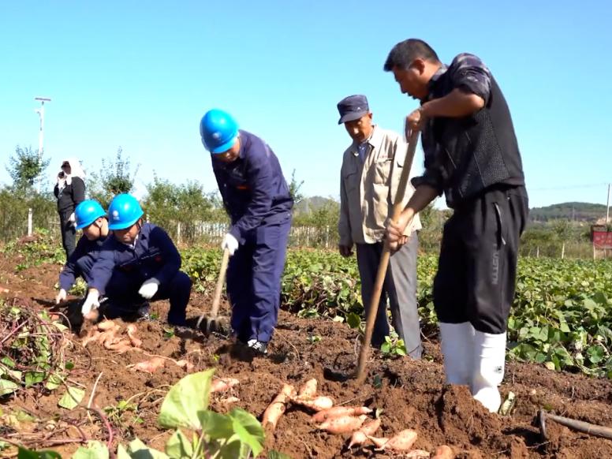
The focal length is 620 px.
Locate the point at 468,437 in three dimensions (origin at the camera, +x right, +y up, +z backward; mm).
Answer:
(634, -809, -2417)

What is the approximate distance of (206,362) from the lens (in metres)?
3.78

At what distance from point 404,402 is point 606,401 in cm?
140

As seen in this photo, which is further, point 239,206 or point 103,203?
point 103,203

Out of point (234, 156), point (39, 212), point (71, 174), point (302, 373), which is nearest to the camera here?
point (302, 373)

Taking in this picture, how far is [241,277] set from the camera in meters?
4.50

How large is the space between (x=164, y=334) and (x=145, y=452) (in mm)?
2958

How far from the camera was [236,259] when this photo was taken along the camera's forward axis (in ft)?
14.7

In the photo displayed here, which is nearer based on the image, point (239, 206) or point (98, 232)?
point (239, 206)

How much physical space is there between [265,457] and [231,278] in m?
2.41

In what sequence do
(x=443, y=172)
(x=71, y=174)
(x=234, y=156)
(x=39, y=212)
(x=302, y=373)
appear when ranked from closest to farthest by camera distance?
(x=443, y=172), (x=302, y=373), (x=234, y=156), (x=71, y=174), (x=39, y=212)

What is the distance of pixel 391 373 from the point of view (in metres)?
3.29

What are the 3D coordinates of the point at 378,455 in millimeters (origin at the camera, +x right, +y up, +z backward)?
(264, -827, -2273)

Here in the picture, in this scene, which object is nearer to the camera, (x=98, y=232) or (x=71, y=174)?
(x=98, y=232)

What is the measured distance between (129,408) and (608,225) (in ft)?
139

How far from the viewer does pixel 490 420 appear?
2481mm

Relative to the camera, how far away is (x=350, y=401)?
2820mm

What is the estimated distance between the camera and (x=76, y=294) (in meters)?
6.77

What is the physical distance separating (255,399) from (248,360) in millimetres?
896

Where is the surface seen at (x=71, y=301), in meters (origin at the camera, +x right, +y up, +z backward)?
(-2.25, -0.69, -5.95)

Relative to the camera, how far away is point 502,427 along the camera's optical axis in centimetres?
246

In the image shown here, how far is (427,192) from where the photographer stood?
2.86 m

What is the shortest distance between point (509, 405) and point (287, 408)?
3.24ft
